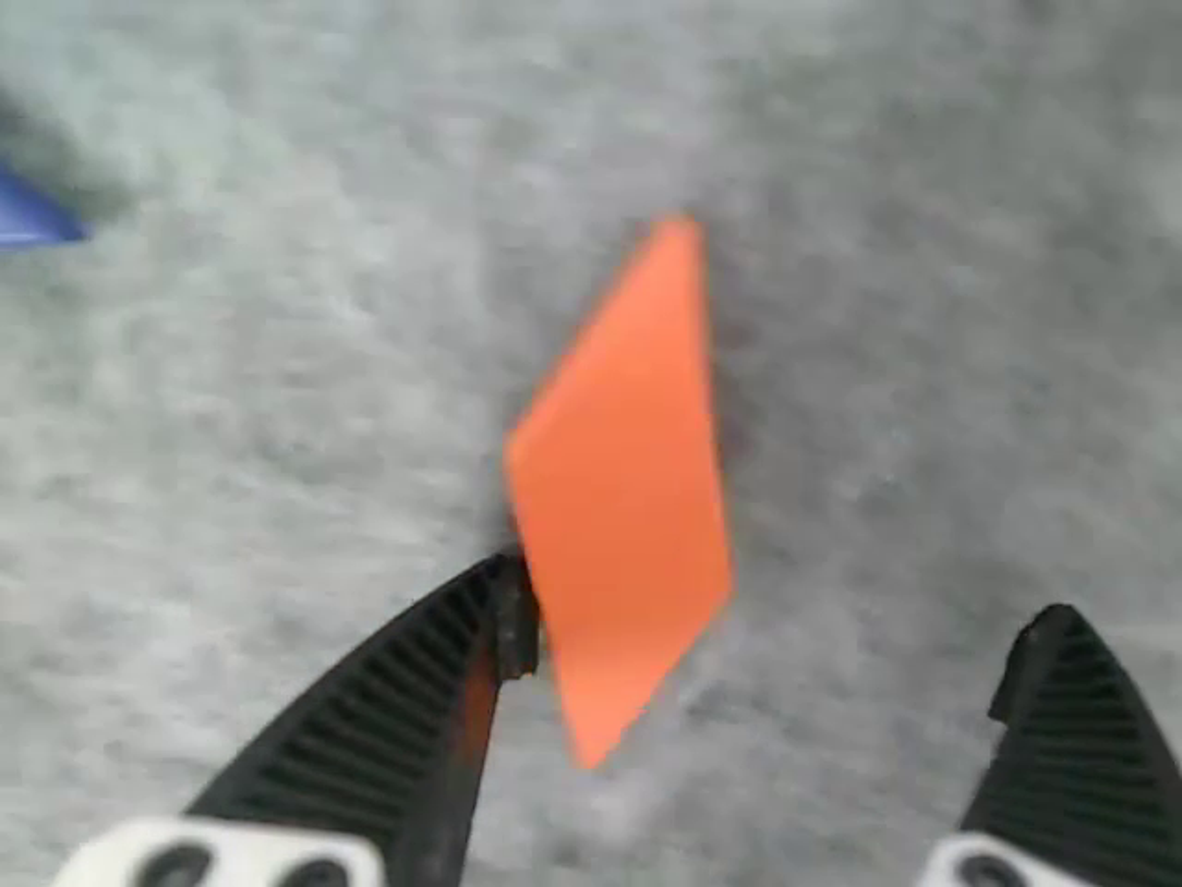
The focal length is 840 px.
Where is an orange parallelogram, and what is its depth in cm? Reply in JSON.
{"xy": [625, 496], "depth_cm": 11.0}
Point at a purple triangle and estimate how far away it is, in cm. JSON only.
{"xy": [28, 213], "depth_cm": 9.6}
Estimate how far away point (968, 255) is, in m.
0.10
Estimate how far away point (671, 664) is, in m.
0.12
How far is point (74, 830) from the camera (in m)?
0.14
